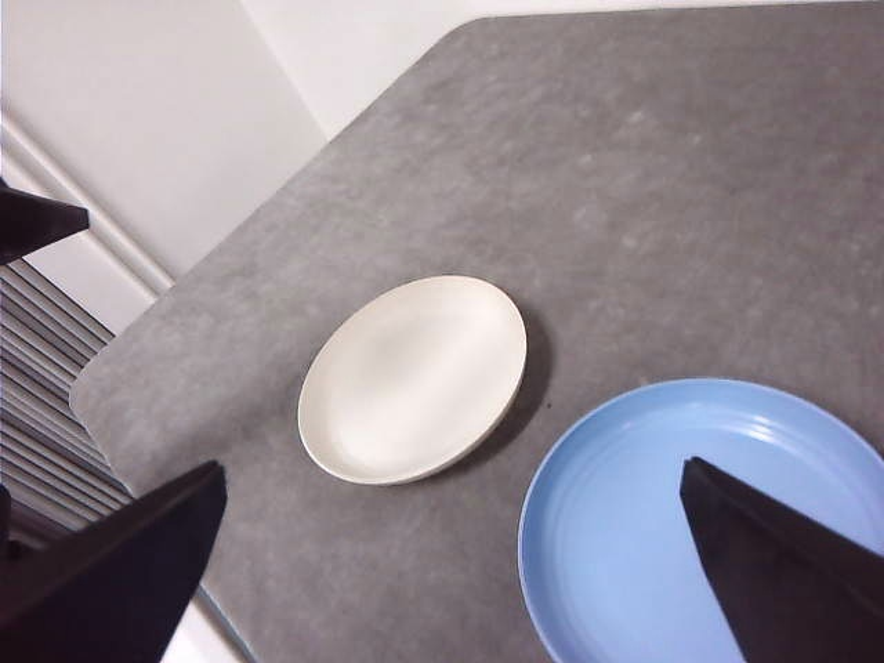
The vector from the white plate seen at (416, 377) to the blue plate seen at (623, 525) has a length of 0.206 m.
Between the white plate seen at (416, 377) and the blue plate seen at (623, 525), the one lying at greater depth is the white plate.
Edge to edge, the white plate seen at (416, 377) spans 0.196 m.
